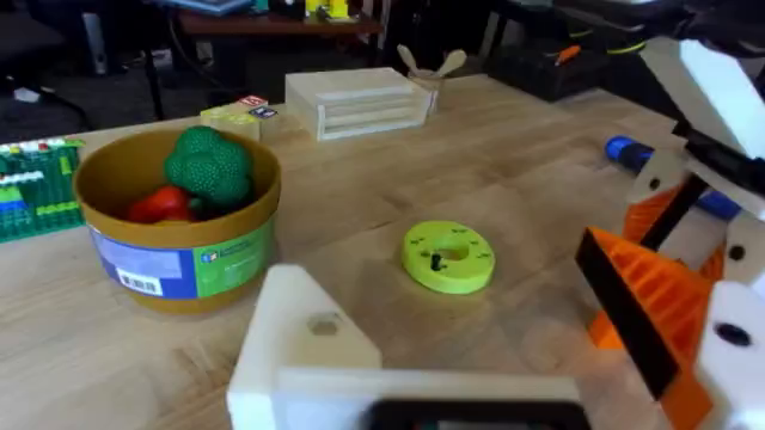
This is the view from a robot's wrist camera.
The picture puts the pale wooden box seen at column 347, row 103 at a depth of 62.8cm.
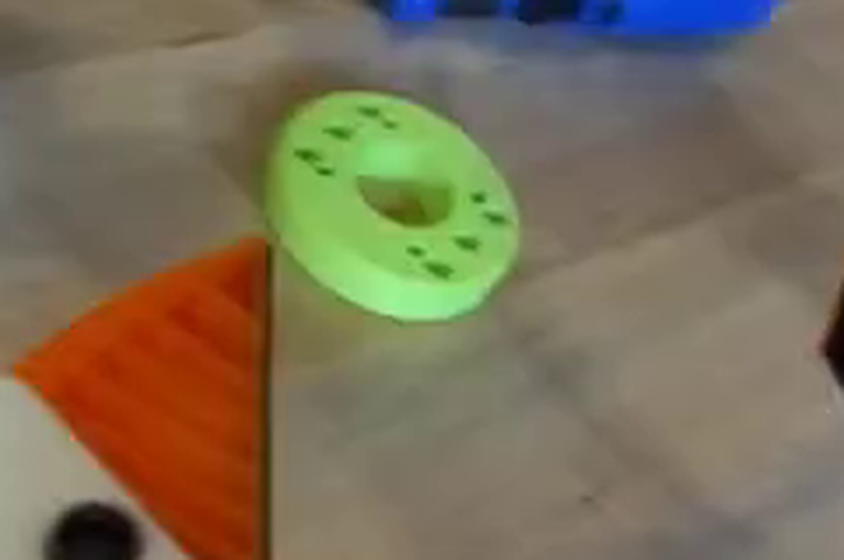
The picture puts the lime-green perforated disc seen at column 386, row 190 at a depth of 45.6cm.
